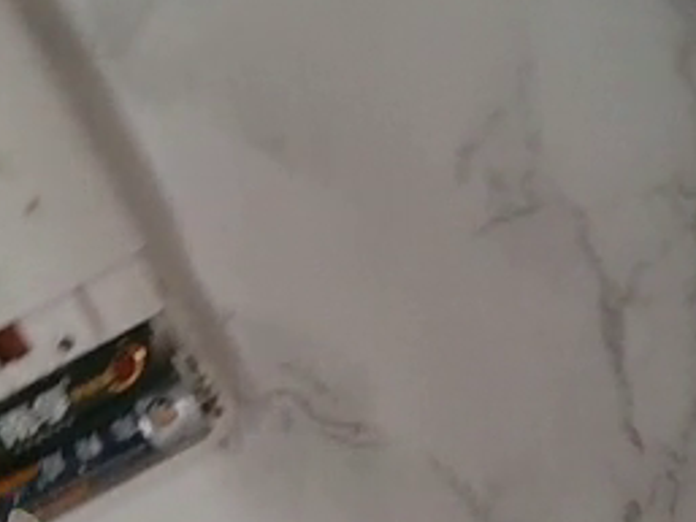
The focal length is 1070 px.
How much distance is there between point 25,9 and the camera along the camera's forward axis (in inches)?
6.83

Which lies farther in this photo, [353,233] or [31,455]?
[353,233]

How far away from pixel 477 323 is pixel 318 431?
3.5 cm

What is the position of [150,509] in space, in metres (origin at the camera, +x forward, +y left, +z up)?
(0.184, 0.035, -0.044)

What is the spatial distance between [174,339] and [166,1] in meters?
0.055

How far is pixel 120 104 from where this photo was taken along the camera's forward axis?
17.7 cm

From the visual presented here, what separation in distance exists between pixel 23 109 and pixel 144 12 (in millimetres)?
30

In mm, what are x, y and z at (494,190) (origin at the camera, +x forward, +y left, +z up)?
(191, -25, 12)

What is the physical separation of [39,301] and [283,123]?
0.051 m

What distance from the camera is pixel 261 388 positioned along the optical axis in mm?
186

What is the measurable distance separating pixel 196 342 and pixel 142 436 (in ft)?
0.067

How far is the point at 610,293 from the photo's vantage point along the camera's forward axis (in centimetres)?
19.7

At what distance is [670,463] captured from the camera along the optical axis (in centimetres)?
20.2

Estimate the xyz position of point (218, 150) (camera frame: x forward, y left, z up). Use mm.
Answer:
(181, 22, 18)

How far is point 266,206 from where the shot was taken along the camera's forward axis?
18.3 centimetres

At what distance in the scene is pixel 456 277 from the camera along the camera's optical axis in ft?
0.626

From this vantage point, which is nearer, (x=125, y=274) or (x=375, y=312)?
(x=125, y=274)

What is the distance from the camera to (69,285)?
161mm

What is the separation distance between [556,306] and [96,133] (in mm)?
86

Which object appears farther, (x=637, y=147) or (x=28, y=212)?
(x=637, y=147)

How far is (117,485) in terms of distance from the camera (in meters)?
0.182
